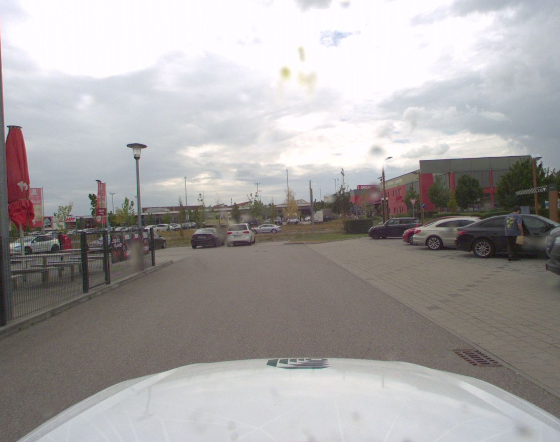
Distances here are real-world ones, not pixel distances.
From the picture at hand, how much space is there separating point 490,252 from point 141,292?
1092 centimetres

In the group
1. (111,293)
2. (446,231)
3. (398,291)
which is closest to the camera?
(398,291)

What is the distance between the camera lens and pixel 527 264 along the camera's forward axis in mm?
10252

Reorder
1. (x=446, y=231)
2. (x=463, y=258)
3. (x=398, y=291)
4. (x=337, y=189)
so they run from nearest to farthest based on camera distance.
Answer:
1. (x=398, y=291)
2. (x=463, y=258)
3. (x=446, y=231)
4. (x=337, y=189)

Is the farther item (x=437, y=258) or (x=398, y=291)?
(x=437, y=258)

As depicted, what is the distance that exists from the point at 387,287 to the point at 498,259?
5.69 m

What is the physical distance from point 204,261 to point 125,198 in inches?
977

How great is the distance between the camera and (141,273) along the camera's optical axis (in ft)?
36.3

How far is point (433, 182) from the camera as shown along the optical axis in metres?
72.8

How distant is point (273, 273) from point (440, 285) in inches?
181

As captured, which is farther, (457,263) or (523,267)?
(457,263)

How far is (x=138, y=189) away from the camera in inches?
494

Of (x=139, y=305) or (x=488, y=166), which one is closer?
(x=139, y=305)

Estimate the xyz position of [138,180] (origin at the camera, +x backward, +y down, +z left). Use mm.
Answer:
(-12519, -1326, 4672)

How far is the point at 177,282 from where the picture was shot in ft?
31.8

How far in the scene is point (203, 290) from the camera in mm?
8394

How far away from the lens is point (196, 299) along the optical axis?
24.3 feet

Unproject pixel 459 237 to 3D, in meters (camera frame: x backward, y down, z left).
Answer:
(-12.96, 0.57, -6.38)

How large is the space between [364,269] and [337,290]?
3.56 meters

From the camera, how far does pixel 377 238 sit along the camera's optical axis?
25.9 m

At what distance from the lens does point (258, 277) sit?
996cm

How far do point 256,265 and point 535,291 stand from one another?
822cm

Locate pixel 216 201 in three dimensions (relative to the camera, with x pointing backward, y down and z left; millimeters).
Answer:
(-65721, -3405, 10928)
